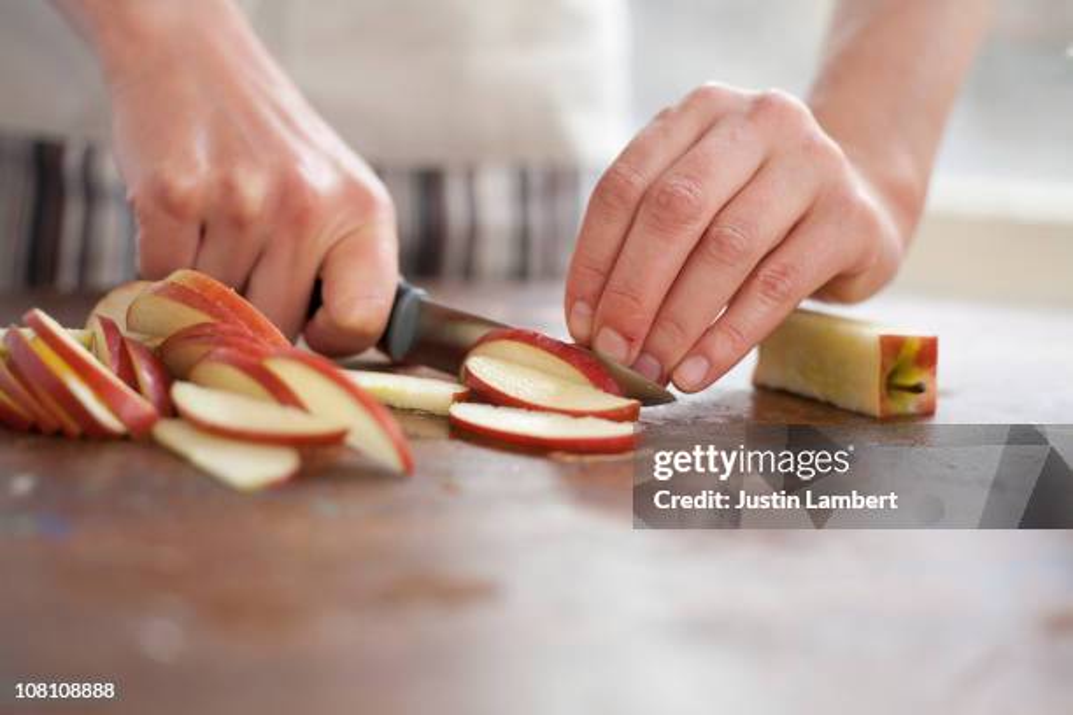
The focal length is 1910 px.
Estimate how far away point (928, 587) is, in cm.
50.1
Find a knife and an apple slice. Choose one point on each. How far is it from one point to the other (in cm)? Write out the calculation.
Knife: at (461, 333), depth ≈ 72.2 cm
Apple slice: at (544, 428), depth ≈ 61.2 cm
Offset across the image ≈ 4.4 cm
Depth offset = 72.2 - 61.2 = 11.0 cm
Total distance = √(offset across the image² + depth offset²) = √(4.4² + 11.0²) = 11.8 cm
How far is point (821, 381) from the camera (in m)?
0.703
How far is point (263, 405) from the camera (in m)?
0.594
